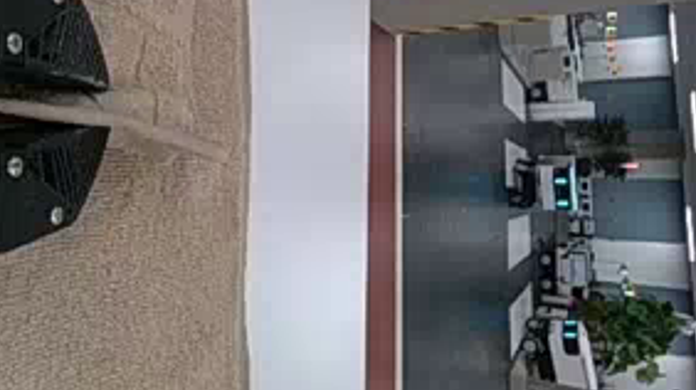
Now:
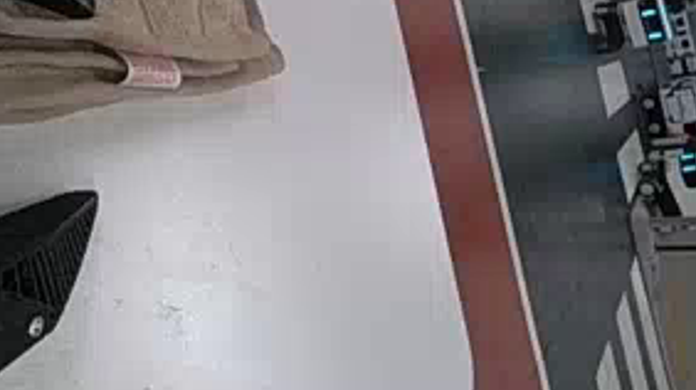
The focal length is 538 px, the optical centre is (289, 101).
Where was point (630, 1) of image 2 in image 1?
[547, 165]
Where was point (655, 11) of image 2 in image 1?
[566, 180]
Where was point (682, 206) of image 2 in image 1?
[558, 372]
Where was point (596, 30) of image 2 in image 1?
[513, 184]
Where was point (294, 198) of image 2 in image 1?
out of view
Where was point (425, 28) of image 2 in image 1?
hidden
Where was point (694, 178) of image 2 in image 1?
[572, 346]
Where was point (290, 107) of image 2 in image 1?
out of view
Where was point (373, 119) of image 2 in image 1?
out of view
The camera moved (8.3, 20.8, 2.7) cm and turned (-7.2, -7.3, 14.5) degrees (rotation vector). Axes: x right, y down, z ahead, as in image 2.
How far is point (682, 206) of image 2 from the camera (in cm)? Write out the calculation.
In image 1: (558, 372)
Lens distortion: small
Corrected for the turn = (558, 372) rotated by (7.2, 7.3, -14.5) degrees = (689, 225)
Shift in y = 225 - 206 = 19 px
Pixels from centre = 225 - 101 = 124 px
Depth = (focal length * move down - pixels from centre * move ahead) / shift = (538 * 20.8 - 124 * 2.7) / 19 = (11190.4 - 334.8) / 19 = 10855.6 / 19 = 571.3 cm
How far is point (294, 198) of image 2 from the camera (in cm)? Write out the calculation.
In image 1: out of view, so can't triangulate
Depth by eye: about 29.1 cm
